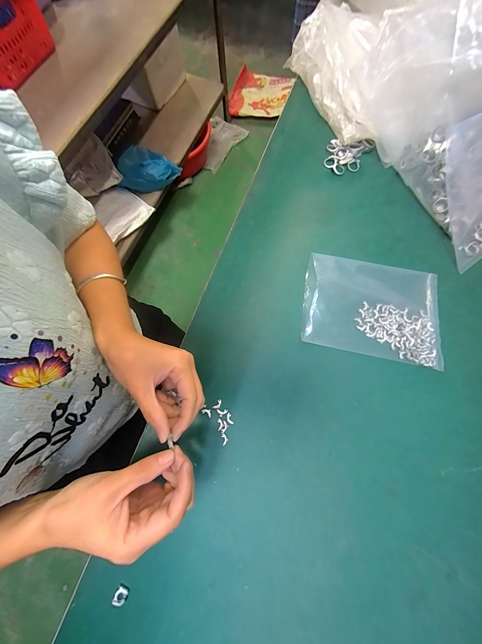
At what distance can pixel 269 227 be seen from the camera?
14.74 inches

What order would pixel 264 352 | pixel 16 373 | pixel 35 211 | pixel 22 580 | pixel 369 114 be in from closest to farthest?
1. pixel 16 373
2. pixel 35 211
3. pixel 264 352
4. pixel 369 114
5. pixel 22 580

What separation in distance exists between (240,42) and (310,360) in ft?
8.10

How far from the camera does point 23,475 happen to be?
7.39 inches

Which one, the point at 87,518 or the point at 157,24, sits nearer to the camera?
the point at 87,518

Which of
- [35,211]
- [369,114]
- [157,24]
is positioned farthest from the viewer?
[157,24]

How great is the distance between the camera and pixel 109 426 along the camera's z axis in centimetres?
30.4

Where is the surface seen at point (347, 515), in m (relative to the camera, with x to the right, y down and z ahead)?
(0.126, 0.229, 0.268)

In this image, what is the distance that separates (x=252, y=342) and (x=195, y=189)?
129.2 cm

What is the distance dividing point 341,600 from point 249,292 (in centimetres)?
37.4

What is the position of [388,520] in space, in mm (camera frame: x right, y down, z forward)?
(173, 234, 267)

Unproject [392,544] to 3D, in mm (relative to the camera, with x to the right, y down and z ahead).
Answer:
(174, 255, 260)

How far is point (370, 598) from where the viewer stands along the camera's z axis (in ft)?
0.81

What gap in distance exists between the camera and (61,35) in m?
0.76

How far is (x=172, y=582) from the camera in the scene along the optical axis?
250 millimetres

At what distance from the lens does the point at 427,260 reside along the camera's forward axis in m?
0.35

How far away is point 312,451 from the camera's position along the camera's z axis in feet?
0.94

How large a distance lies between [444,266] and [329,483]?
0.36m

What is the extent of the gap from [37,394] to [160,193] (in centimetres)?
112.6

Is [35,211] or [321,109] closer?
[35,211]

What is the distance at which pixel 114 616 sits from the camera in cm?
24.0

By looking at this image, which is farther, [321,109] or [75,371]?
[321,109]

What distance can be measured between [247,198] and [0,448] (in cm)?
42.1
